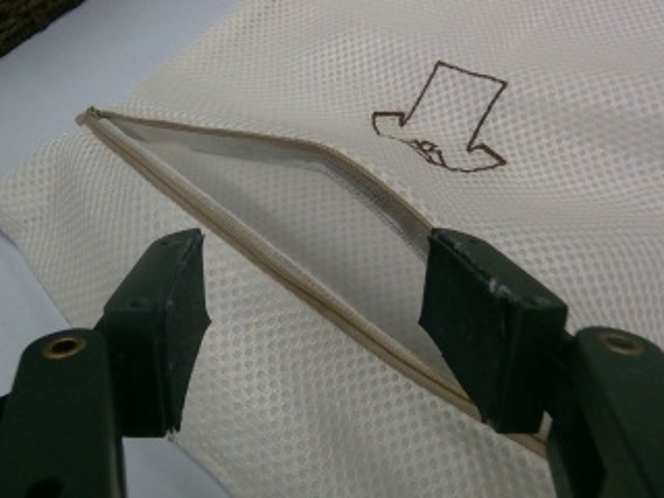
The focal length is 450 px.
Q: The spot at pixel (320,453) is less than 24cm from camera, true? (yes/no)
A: Yes.
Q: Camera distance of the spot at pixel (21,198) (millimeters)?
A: 186mm from the camera.
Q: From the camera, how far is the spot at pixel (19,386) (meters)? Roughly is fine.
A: 0.06m, roughly.
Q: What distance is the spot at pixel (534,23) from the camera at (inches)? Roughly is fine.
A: Its depth is about 9in.
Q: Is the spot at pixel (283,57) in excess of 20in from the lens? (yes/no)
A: No.
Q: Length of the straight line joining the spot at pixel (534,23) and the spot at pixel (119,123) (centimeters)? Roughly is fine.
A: Straight line: 21cm.
